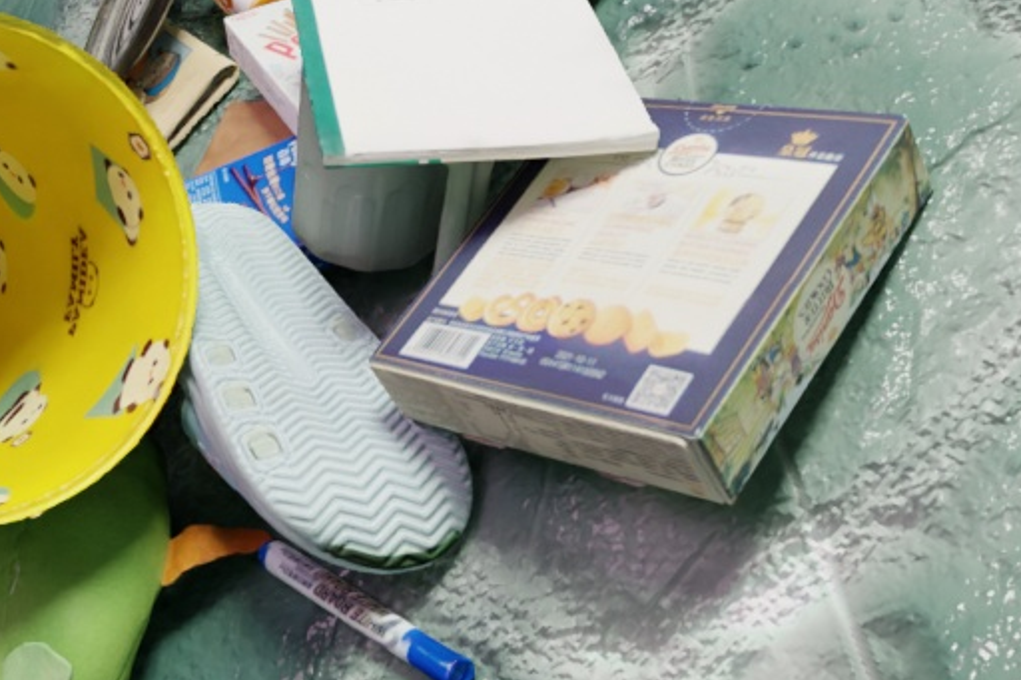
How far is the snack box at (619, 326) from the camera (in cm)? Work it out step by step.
Endpoints: (375, 372), (909, 128)
Real size ≈ 25.2 cm
Apparent size = √((909 - 375)² + (372 - 128)²) = 587 px
Focal length ≈ 1830 px
Depth = focal length · real size / apparent size = 1830 · 25.2 / 587 = 78.6 cm
